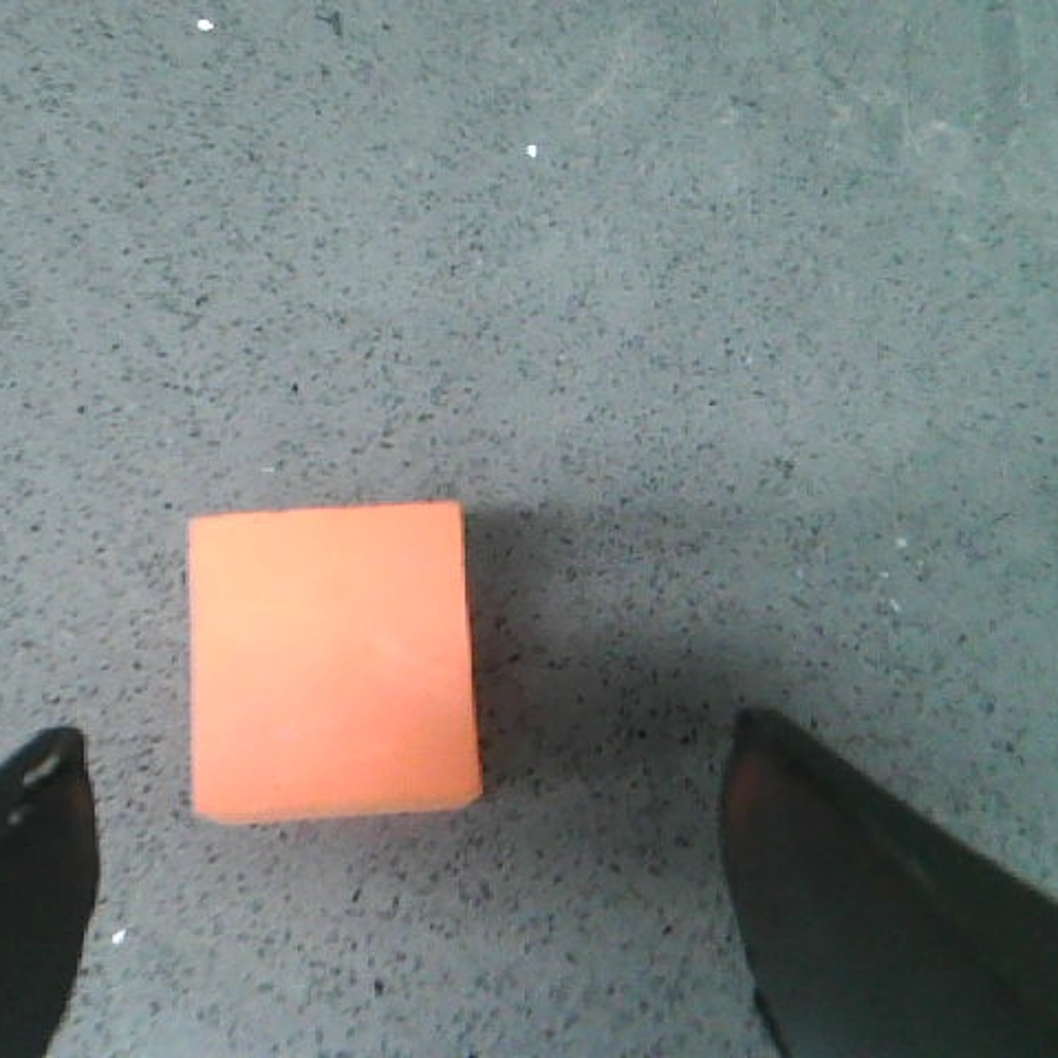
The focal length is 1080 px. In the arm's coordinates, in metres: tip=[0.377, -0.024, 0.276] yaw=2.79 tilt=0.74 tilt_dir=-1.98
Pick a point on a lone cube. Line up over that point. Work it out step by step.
Lone cube: pixel (336, 662)
Spot straight below the gripper: (398, 881)
Error right in the image ~ -0.014 m
Error up in the image ~ 0.040 m
Image right, in the arm's axes = (cos(yaw), sin(yaw)) = (cos(2.79), sin(2.79)) = (-0.939, 0.344)
Image up, in the arm's axes = (-sin(yaw), cos(yaw)) = (-0.344, -0.939)
Move = error right * image right + error up * image up = -0.014 * (-0.939, 0.344) + 0.040 * (-0.344, -0.939) = (-0.001, -0.042) m
Target = tip + move = (0.377, -0.024) + (-0.001, -0.042) = (0.376, -0.066) m
Distance to move = sqrt((-0.001)**2 + (-0.042)**2) = 0.042 m
Lined up already (within 0.02 m)? 0.042 >= 0.02, so no
